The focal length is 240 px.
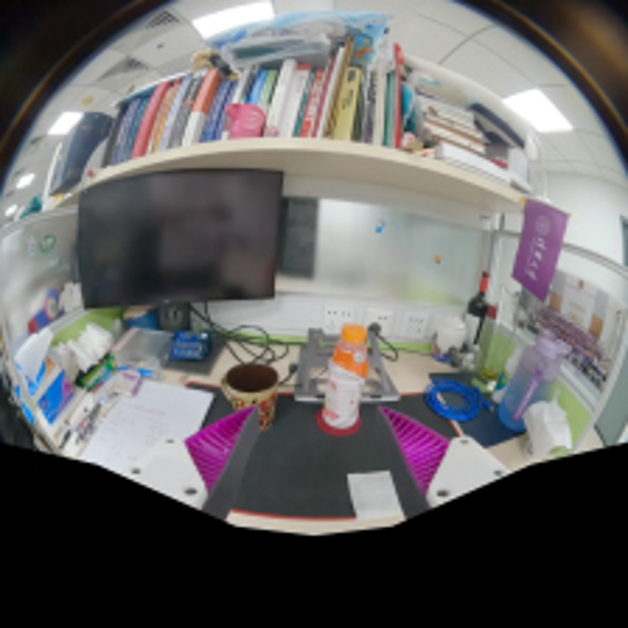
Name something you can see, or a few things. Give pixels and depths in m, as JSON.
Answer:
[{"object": "tabletop", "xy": [295, 466], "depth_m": 0.331}]

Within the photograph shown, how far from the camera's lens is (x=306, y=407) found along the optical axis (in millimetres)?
467

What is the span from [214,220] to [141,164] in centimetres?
23.0

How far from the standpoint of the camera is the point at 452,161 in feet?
1.065

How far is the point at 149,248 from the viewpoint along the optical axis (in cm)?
46.0

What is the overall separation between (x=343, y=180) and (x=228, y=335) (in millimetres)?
534

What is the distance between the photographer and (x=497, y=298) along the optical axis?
60.5 centimetres

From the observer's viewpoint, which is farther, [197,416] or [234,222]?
[234,222]

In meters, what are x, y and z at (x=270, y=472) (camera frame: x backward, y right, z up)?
(-0.314, -0.069, -0.246)

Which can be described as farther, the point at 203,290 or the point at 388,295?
the point at 388,295

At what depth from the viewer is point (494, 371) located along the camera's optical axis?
0.504 metres

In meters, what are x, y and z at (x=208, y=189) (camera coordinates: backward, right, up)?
(-0.461, -0.239, 0.277)

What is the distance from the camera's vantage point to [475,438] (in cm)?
36.3

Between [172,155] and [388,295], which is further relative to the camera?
[388,295]

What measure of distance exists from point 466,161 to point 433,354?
0.531 m

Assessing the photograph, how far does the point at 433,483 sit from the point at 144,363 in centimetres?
60.0

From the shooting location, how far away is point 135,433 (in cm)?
30.2

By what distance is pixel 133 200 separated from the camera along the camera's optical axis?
15.57 inches
